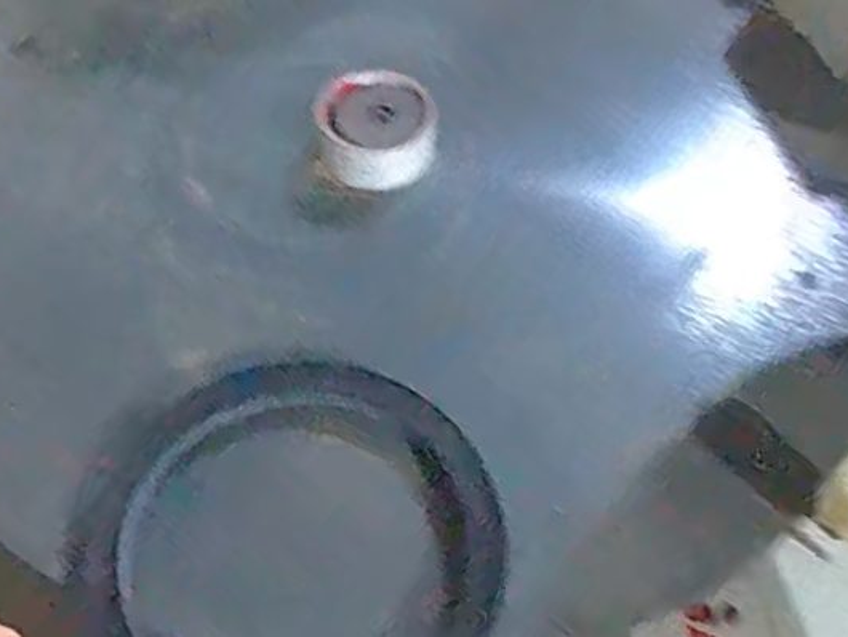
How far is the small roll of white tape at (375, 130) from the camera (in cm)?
64.6
